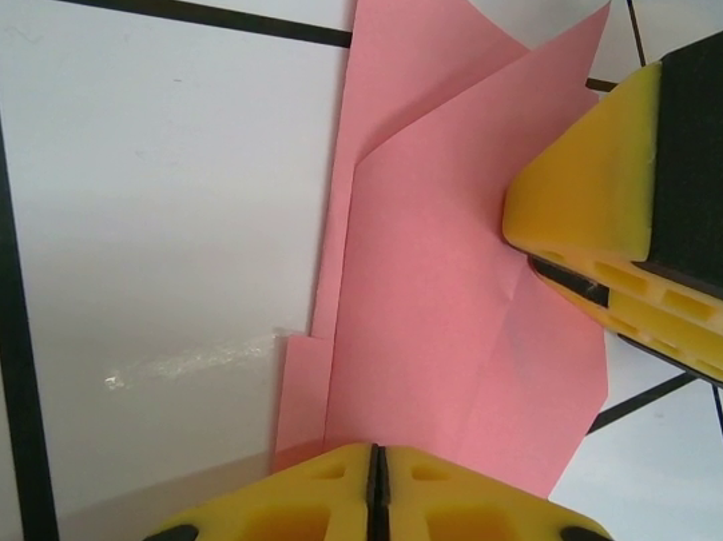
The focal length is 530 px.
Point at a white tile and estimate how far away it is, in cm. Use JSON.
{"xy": [170, 143], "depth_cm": 9.0}
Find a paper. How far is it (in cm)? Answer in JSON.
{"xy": [444, 353], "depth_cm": 11.4}
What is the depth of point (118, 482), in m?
0.08
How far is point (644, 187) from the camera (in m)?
0.09
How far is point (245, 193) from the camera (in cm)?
9.6
